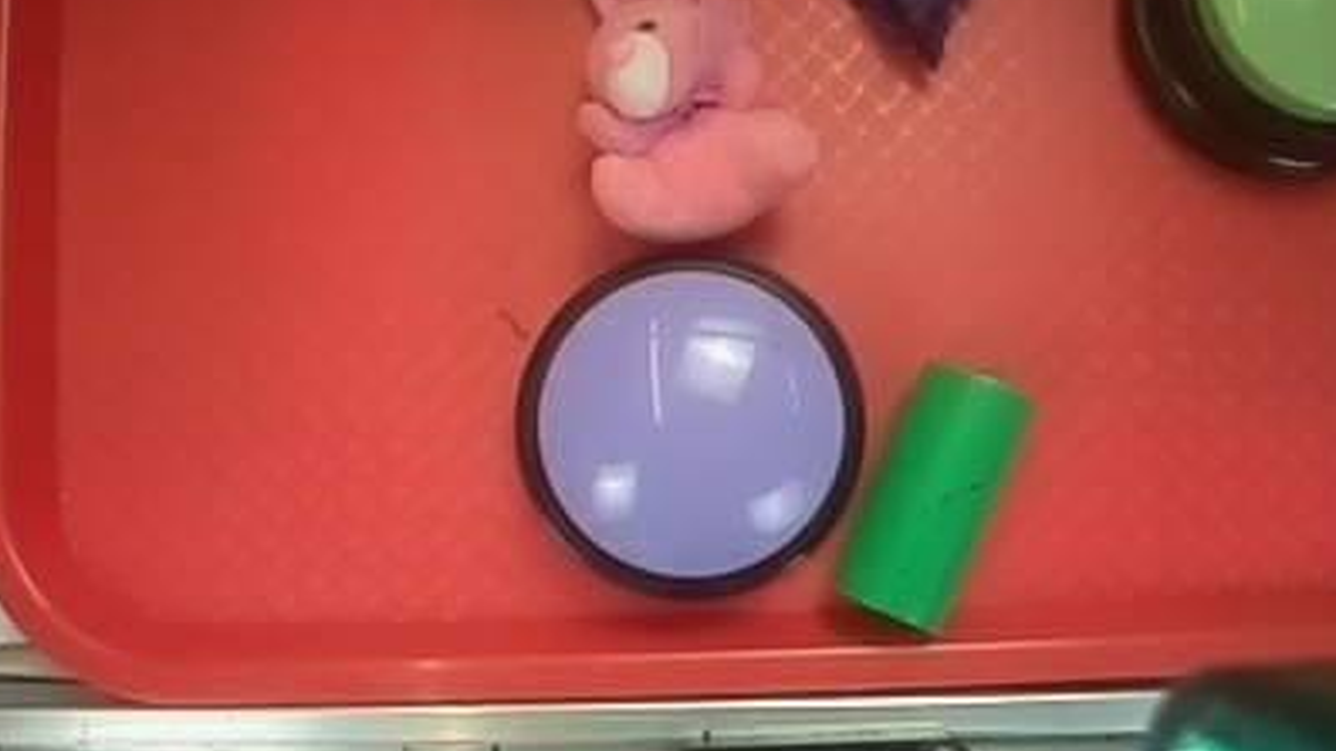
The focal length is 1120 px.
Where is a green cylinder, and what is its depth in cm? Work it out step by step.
Location: (931, 498)
Endpoints: (882, 618), (986, 376)
Size in pixels = √((986 − 882)² + (618 − 376)²) = 263 px
True size ≈ 6.2 cm
Depth = focal length × true size / size in pixels = 1120 × 6.2 / 263 = 26.4 cm
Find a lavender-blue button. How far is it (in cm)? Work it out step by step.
Location: (684, 421)
Endpoints: (519, 429), (864, 429)
Size in pixels = 864 − 519 = 345 px
True size ≈ 8.0 cm
Depth = focal length × true size / size in pixels = 1120 × 8.0 / 345 = 26.0 cm
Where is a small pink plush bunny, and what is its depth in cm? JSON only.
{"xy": [678, 113], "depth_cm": 25.5}
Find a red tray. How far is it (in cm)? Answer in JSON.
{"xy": [238, 231], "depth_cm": 28.5}
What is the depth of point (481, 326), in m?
0.285
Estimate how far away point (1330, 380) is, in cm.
29.0
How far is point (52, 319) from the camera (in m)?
0.281
